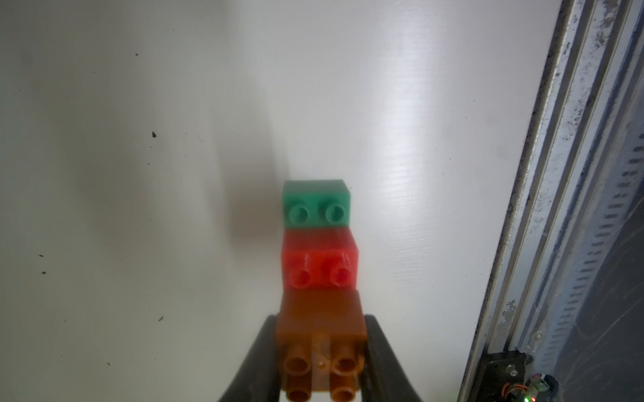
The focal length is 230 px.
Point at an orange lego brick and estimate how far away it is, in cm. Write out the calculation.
Location: (320, 330)
Endpoints: (277, 345), (365, 345)
Span in pixels = 365 − 277 = 88 px
Actual span ≈ 3.0 cm
Depth = focal length × actual span ÷ span in pixels = 230 × 3.0 ÷ 88 = 7.8 cm
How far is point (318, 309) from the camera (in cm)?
8.3
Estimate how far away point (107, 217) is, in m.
0.184
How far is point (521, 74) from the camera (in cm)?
18.0
